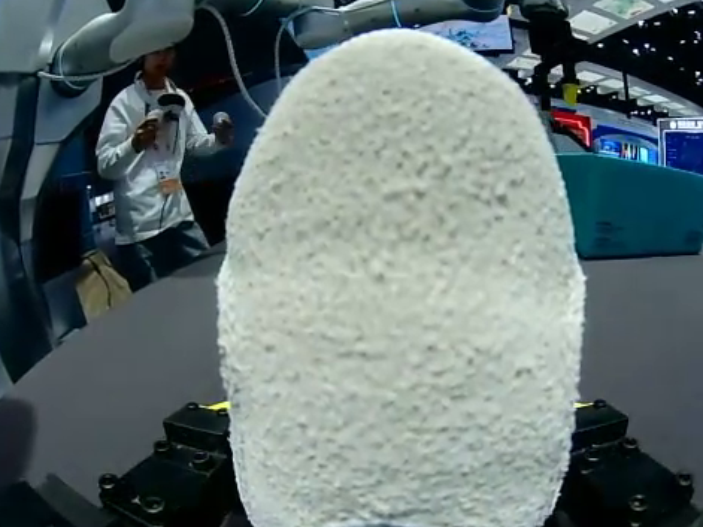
- the spot at pixel <152, 438> camera distance: 0.127 meters.
- distance to the spot at pixel <572, 211> minus distance to the spot at pixel <311, 417>: 0.312 meters.
- distance from camera to the spot at pixel <275, 214>: 0.052 meters.
- depth to the spot at pixel <623, 344>: 0.154 meters.
- camera-nearest of the spot at pixel <570, 139> and the spot at pixel <466, 429>: The spot at pixel <466, 429>.
- measured distance the spot at pixel <311, 417> to the spot at pixel <152, 438>: 0.151 meters.
- the spot at pixel <275, 214> → the spot at pixel <570, 139> length: 3.178 meters.
